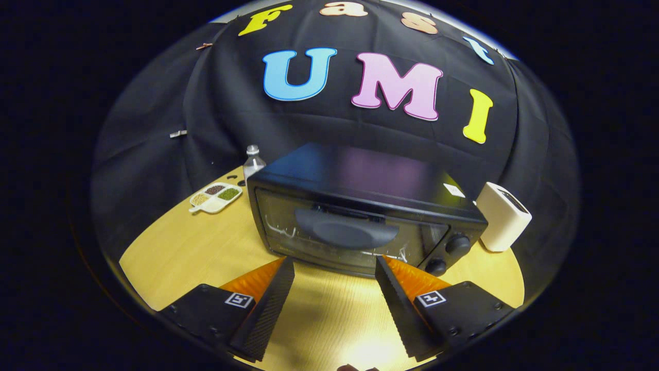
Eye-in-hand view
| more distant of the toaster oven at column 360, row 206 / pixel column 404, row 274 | toaster oven at column 360, row 206 |
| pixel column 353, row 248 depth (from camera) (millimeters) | 173 |
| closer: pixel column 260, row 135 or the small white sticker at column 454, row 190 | small white sticker at column 454, row 190 |
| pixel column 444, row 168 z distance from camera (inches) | 24.9 |
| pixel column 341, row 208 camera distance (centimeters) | 18.0 |
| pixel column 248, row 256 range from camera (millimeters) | 275 |
